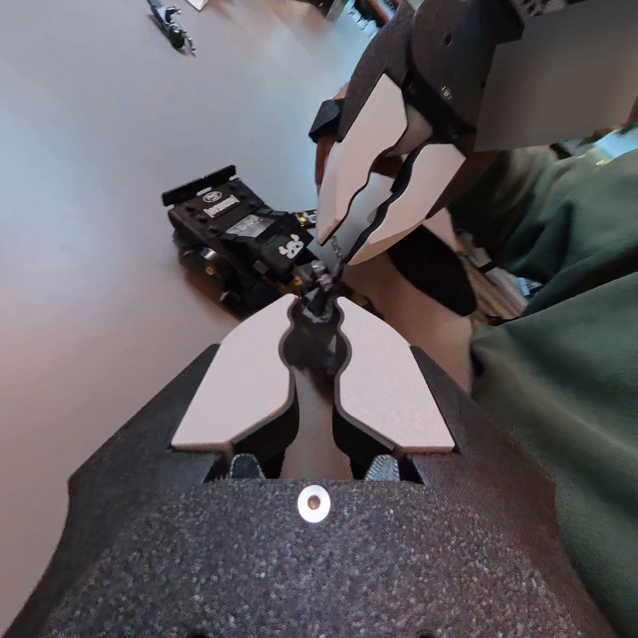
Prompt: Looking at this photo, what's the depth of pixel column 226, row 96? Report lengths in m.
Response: ~0.265 m

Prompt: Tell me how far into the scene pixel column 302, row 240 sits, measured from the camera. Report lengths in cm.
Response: ~17.0 cm

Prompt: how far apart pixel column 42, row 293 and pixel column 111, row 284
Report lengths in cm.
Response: ~2.4 cm

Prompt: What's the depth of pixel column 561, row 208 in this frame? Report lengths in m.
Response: ~0.285 m

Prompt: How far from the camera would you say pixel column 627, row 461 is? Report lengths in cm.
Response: ~19.0 cm

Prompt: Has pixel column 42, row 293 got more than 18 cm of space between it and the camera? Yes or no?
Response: No

